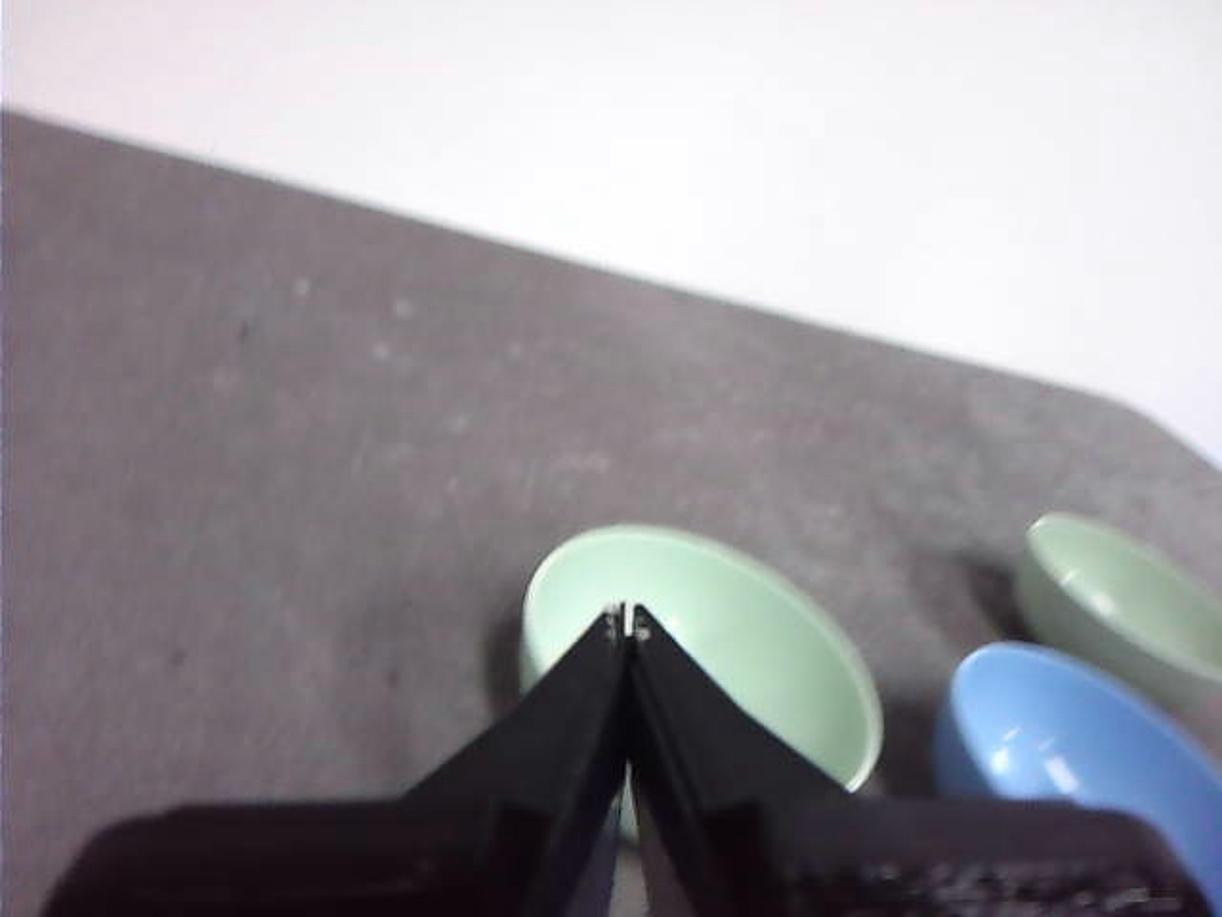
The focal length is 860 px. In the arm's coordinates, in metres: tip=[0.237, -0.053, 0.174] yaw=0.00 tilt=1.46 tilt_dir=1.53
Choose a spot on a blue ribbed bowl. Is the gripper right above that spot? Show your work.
Blue ribbed bowl: at (1070, 755)
Spot straight below the gripper: below the picture
Error right in the picture ≈ 0.277 m
Error up in the picture ≈ 0.197 m
Picture right, in the arm's axes = (cos(yaw), sin(yaw)) = (cos(0.00), sin(0.00)) = (1.000, 0.000)
Picture up, in the arm's axes = (-sin(yaw), cos(yaw)) = (0.000, 1.000)
Move = error right × picture right + error up × picture up = 0.277 × (1.000, 0.000) + 0.197 × (0.000, 1.000) = (0.277, 0.197) m
Target = tip + move = (0.237, -0.053) + (0.277, 0.197) = (0.514, 0.144) m
Length of the move = √(0.277² + 0.197²) = 0.340 m
Lined up (within 0.02 m)? 0.340 ≥ 0.02, so no
